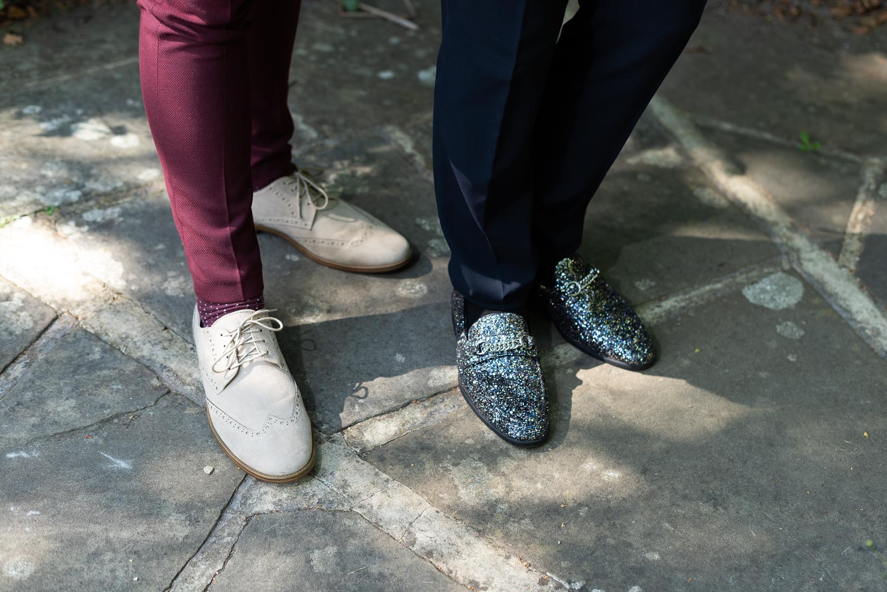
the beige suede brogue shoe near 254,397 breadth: 95mm
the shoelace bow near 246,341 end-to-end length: 91mm
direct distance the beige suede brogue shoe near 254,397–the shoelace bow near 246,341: 63mm
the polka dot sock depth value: 1200mm
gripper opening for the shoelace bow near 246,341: 42mm
